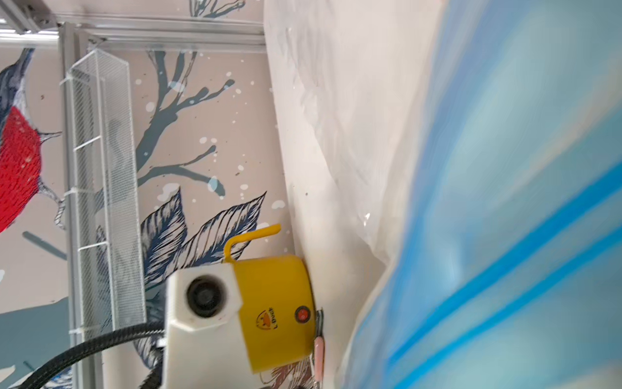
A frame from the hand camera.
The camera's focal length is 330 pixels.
Q: distance camera the spot at pixel (52, 217)
Answer in centimetres.
A: 65.6 centimetres
Q: Give the depth of the spot at pixel (5, 58) relative to the camera. Answer in centimetres.
A: 70.4 centimetres
Q: Distance of the spot at pixel (240, 113) from the lens? Answer in centimetres.
A: 75.2 centimetres
Q: Depth of the spot at pixel (242, 177) from the viewer? Answer in centimetres.
A: 72.2 centimetres
